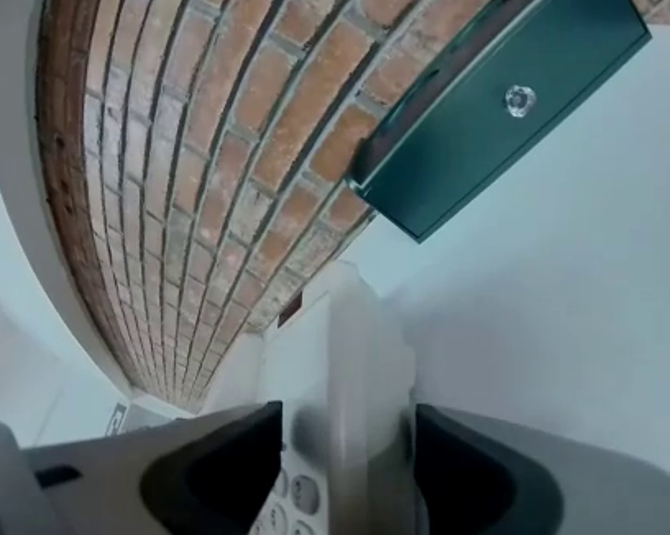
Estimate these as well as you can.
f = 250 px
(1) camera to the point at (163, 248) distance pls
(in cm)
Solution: 48.3 cm
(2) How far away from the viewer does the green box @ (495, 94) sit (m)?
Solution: 0.118 m
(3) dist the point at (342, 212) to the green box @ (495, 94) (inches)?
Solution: 10.0 in
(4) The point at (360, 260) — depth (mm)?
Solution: 318 mm
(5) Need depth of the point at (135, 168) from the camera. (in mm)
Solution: 360 mm
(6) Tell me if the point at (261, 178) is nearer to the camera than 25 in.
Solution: yes
